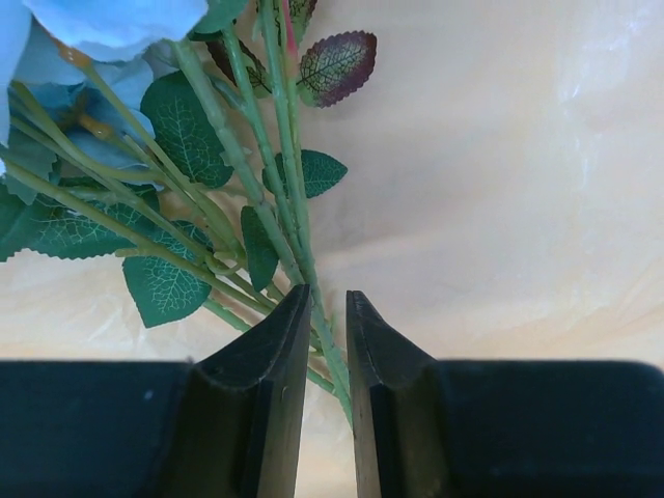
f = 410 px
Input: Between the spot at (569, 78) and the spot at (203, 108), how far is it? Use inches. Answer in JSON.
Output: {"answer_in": 5.5}
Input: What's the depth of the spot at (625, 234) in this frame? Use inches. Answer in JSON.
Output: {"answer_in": 8.5}
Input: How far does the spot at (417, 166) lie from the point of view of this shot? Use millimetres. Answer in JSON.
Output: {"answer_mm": 162}
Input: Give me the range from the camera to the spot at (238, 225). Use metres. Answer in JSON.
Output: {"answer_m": 0.148}
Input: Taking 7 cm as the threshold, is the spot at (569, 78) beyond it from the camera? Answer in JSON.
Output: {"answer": true}
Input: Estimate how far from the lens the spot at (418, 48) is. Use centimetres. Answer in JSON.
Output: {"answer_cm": 14.0}
